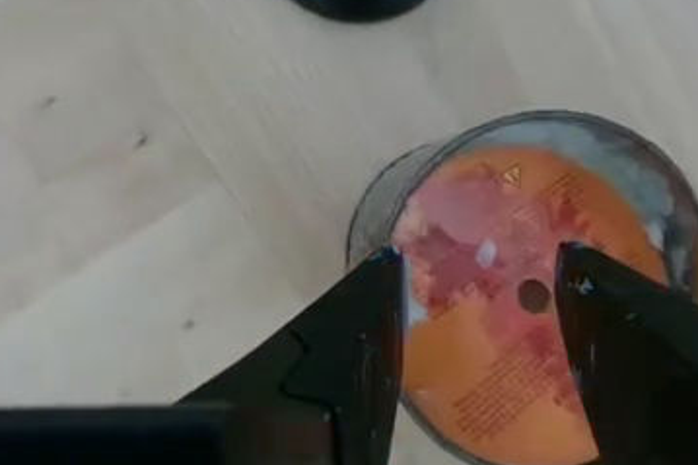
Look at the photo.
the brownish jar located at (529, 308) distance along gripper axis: 0.015 metres
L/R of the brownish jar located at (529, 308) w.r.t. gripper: right
